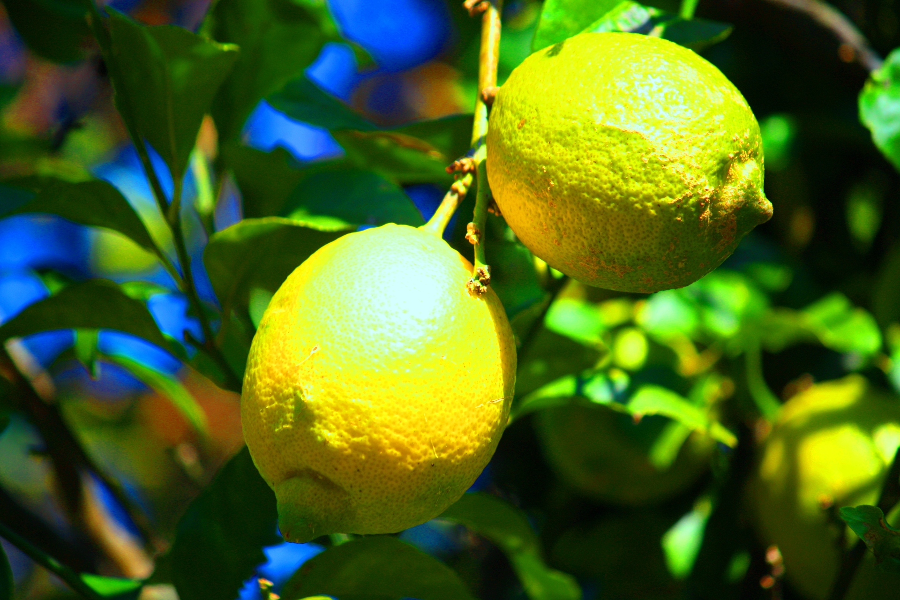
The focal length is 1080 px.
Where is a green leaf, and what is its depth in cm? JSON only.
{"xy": [167, 83], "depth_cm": 33.1}
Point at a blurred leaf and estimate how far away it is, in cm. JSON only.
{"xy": [632, 405], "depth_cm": 35.0}
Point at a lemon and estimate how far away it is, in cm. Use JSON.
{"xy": [376, 383], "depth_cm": 25.6}
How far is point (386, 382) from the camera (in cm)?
25.6
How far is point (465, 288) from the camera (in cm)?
27.1
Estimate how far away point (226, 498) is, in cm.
32.7
